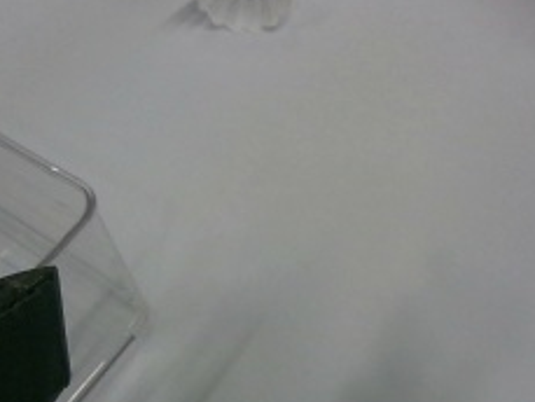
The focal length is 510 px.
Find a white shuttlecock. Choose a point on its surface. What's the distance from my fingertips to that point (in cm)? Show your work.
Where the fingertips would meet: pixel (314, 298), depth ≈ 11.2 cm
White shuttlecock: pixel (253, 15), depth ≈ 30.6 cm
Ahead = object depth - fingertip depth = 30.6 - 11.2 = 19.4 cm
Right of the fingertips ≈ -1.8 cm
Down from the fingertips ≈ -16.0 cm
Straight-line distance = sqrt(ahead^2 + right^2 + down^2) = sqrt(19.4^2 + (-1.8)^2 + (-16.0)^2) = 25.2 cm
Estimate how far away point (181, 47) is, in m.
0.292
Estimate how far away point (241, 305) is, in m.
0.210
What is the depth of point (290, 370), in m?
0.196
